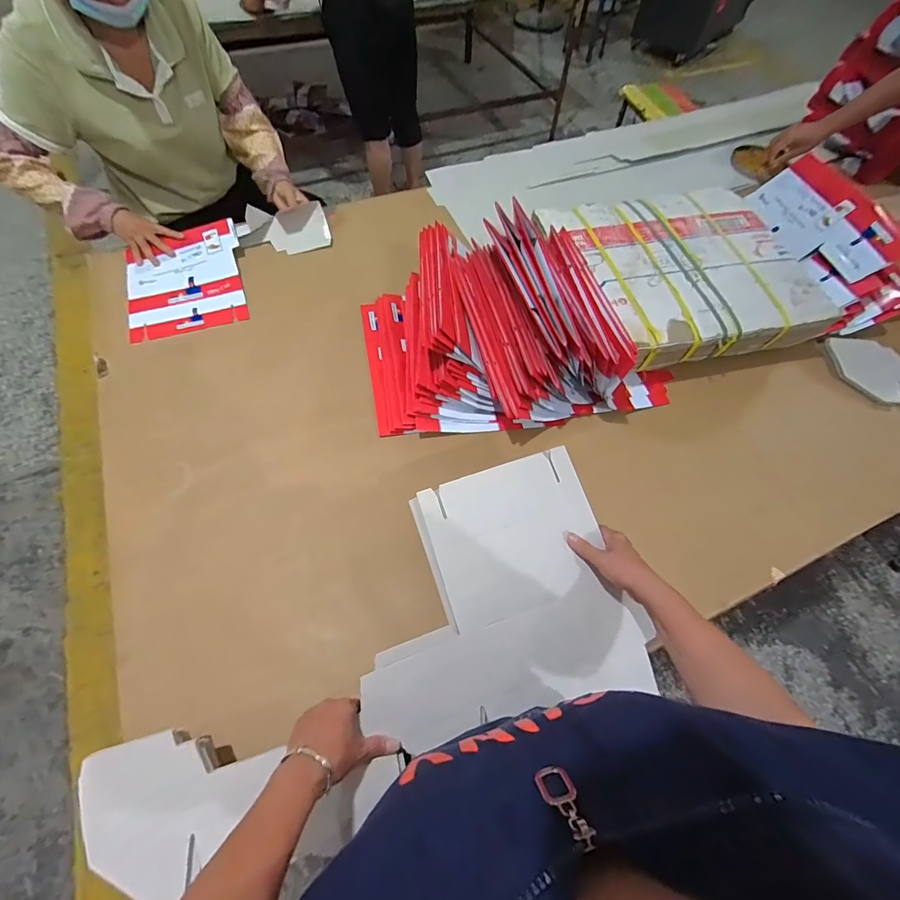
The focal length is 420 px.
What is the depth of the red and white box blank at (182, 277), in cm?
93.7
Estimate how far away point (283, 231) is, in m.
1.007
